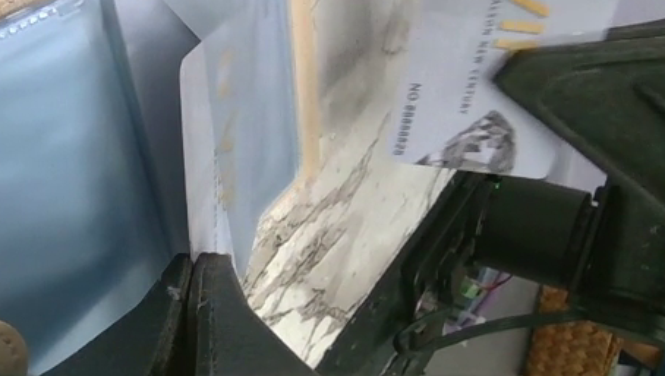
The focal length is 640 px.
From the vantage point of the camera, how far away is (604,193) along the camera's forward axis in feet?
1.276

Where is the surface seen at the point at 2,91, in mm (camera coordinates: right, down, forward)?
(-63, -18, 112)

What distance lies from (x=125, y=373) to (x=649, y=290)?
0.334 metres

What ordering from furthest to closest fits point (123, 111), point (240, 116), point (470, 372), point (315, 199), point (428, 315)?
point (470, 372) → point (428, 315) → point (315, 199) → point (240, 116) → point (123, 111)

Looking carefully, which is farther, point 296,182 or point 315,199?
point 315,199

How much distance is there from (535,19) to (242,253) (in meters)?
0.106

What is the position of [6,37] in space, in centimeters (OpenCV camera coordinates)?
(-6.1, -2.8, 11.1)

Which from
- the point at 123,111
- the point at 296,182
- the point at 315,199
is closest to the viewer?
the point at 123,111

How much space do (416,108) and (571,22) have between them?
0.156ft

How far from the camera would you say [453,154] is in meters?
0.209

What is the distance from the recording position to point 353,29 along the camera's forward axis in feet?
0.776

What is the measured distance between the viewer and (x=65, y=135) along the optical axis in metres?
0.127

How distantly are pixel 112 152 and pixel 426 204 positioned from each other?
247 millimetres

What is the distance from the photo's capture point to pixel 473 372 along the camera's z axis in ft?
1.930

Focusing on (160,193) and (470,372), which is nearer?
(160,193)

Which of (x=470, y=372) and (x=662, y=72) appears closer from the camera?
(x=662, y=72)

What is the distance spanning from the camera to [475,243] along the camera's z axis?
41.7 centimetres

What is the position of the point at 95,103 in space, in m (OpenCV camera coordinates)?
(-0.051, -0.018, 0.132)

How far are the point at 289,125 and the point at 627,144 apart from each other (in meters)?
0.099

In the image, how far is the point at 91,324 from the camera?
0.148 metres

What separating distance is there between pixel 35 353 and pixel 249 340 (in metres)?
0.074

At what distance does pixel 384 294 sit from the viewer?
1.120 feet

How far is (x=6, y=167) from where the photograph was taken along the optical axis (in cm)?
11.6
